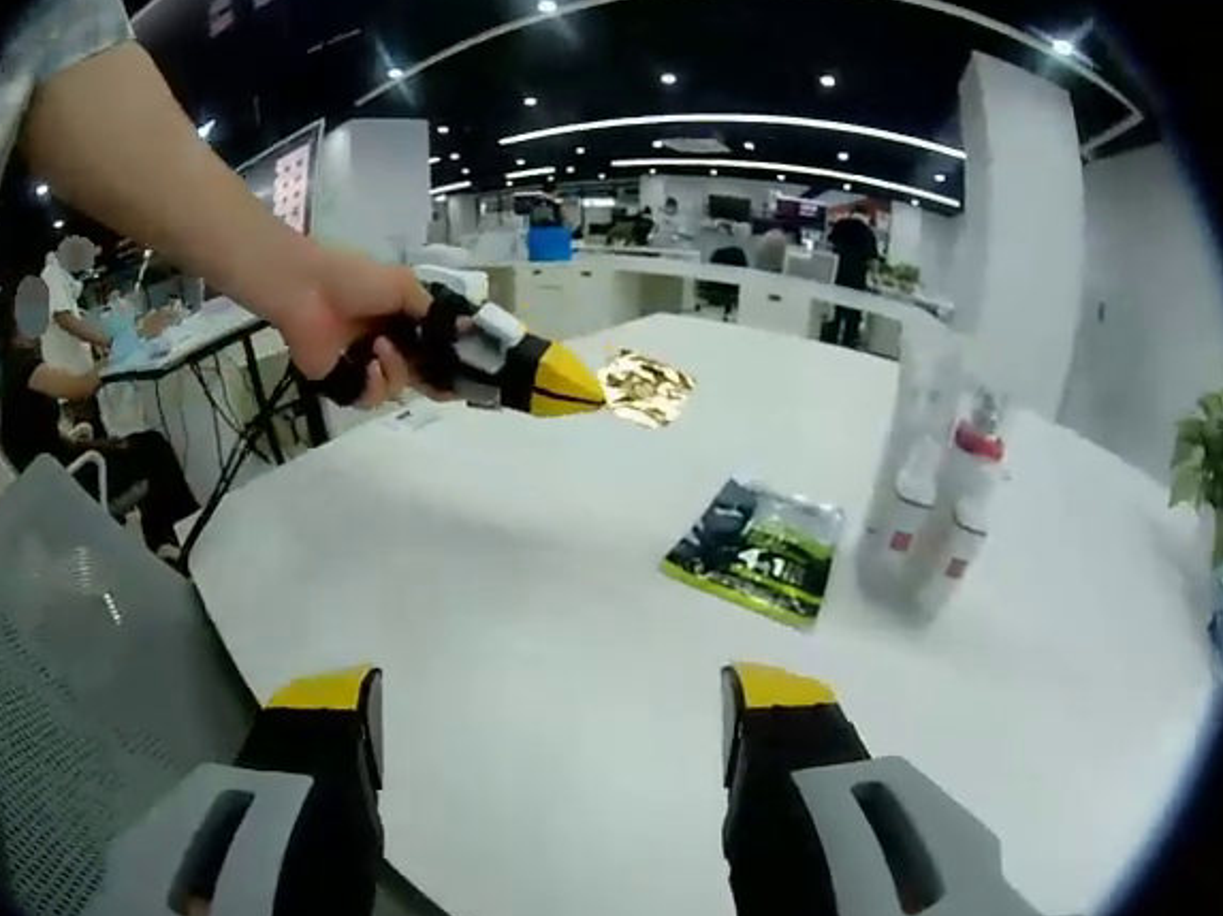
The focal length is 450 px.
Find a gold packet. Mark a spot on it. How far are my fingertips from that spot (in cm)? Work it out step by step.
Where the fingertips would meet: pixel (587, 658), depth ≈ 12.8 cm
Gold packet: pixel (647, 391), depth ≈ 28.7 cm
Forward = object depth - fingertip depth = 28.7 - 12.8 = 15.9 cm
Right of the fingertips ≈ 5.2 cm
Down from the fingertips ≈ -10.9 cm
Straight-line distance = √(forward² + right² + down²) = √(15.9² + 5.2² + (-10.9)²) = 20.0 cm
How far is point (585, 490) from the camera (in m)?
0.394
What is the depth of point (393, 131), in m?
3.494
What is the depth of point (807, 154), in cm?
403.3
